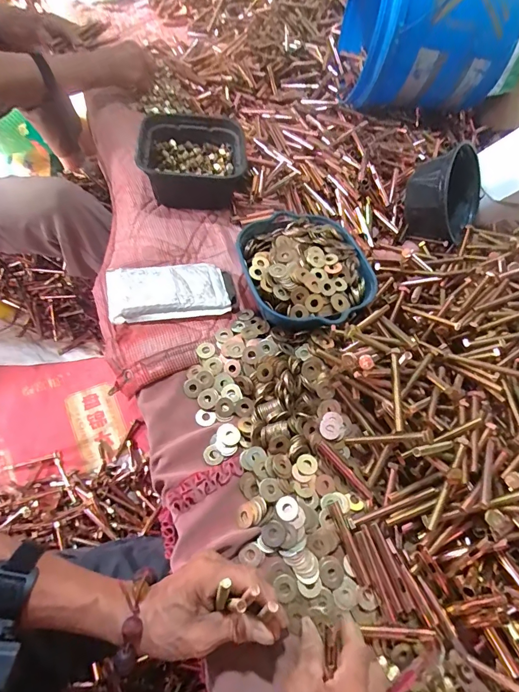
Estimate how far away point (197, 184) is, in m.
0.646
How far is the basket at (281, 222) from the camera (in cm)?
57.1
